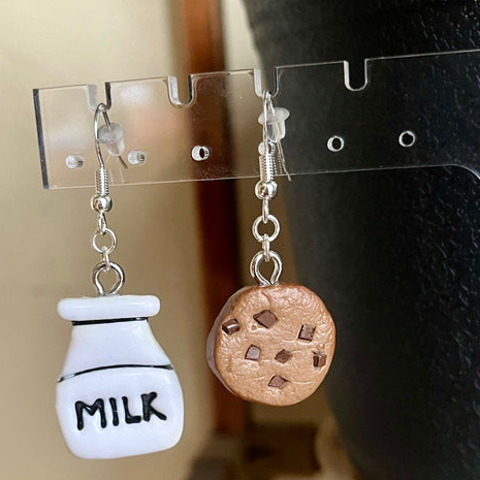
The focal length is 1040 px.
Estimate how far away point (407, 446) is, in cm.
20.2
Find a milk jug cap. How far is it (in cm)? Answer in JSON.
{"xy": [108, 308], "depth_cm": 17.1}
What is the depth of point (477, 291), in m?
0.18
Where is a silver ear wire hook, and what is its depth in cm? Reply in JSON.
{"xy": [102, 208], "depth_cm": 17.3}
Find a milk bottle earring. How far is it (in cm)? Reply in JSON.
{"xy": [115, 360], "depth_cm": 17.3}
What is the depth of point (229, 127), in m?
0.17
